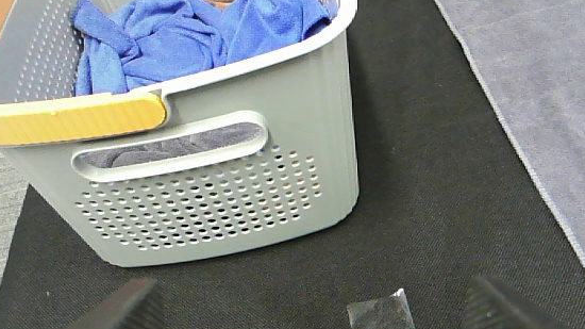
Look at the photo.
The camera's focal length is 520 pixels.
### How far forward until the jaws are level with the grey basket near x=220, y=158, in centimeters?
Around 21.3 centimeters forward.

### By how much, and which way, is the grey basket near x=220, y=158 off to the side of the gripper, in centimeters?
5.5 centimeters left.

